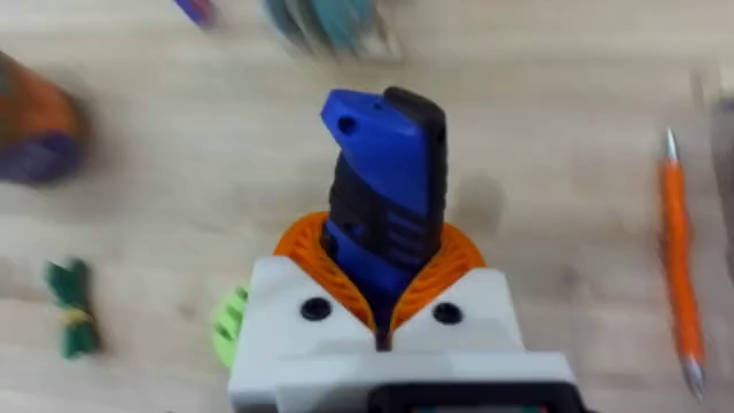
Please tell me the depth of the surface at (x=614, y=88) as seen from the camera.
41.2 centimeters

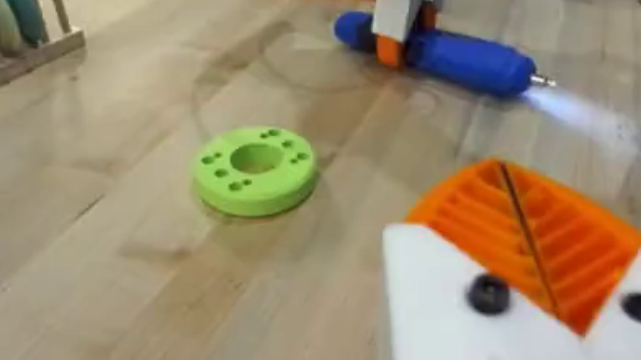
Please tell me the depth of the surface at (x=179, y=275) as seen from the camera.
38.0 centimeters

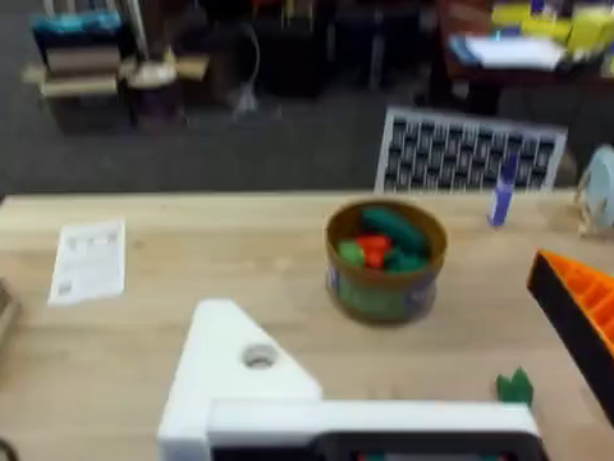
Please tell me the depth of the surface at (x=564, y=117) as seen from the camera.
290.5 centimeters

